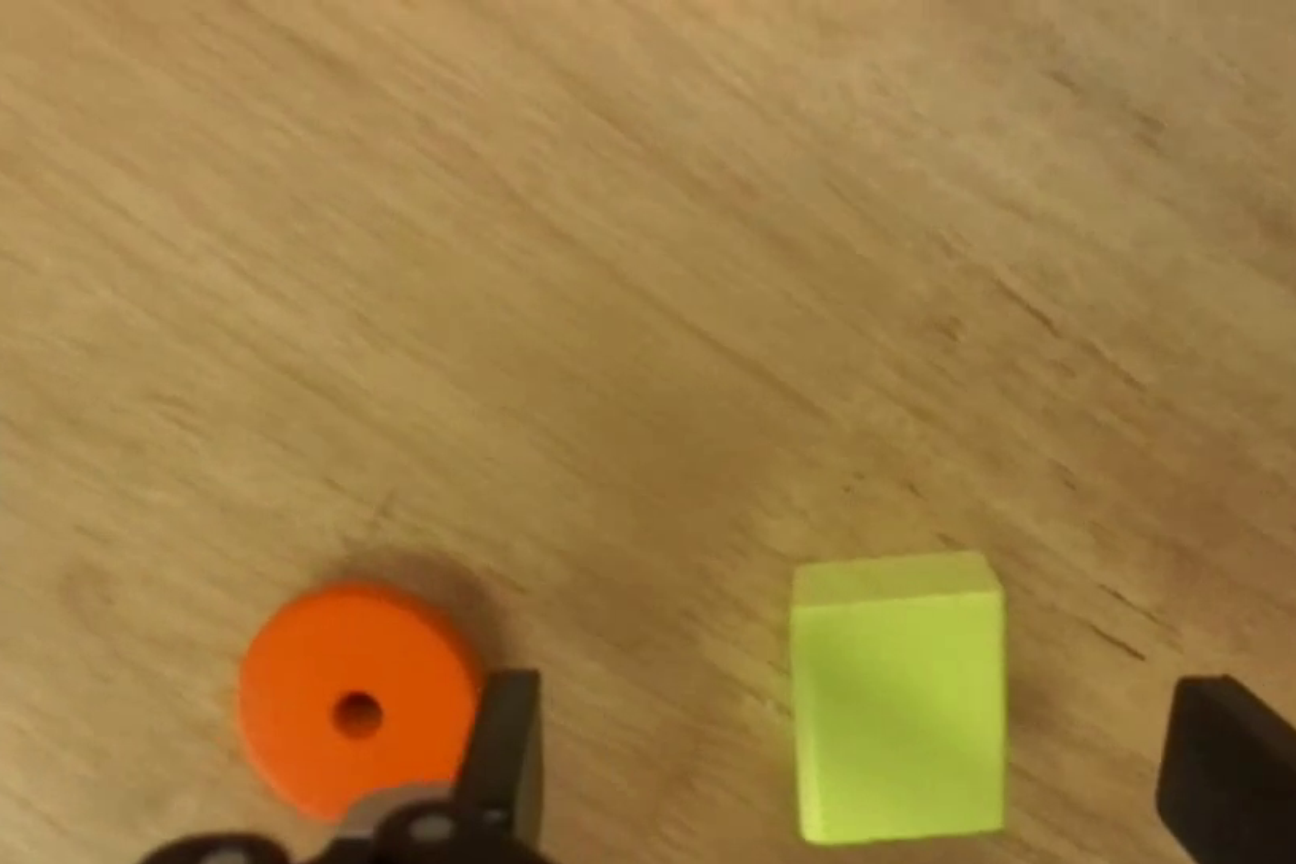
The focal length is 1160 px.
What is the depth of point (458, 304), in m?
0.17
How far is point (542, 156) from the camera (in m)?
0.17
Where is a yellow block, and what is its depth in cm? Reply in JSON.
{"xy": [899, 713], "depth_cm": 15.6}
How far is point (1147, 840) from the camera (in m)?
0.19
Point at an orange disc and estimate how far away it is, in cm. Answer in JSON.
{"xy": [356, 677], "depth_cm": 17.2}
